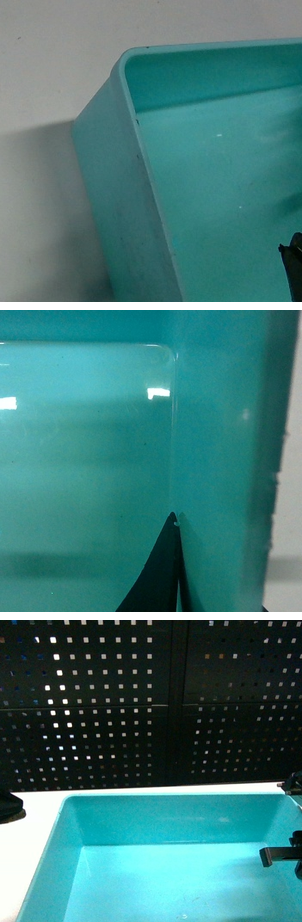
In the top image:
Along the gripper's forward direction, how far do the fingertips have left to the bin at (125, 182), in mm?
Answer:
89 millimeters forward.
